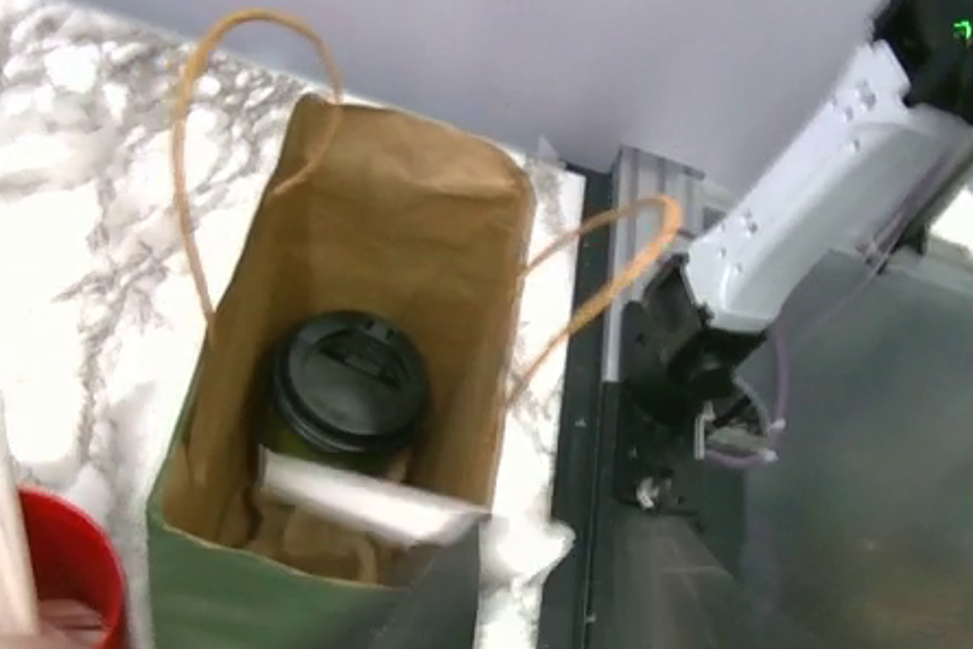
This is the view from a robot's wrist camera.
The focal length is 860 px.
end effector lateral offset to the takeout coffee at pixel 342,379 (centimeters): 13 to the left
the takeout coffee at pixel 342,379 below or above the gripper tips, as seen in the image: above
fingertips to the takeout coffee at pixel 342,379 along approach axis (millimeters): 237
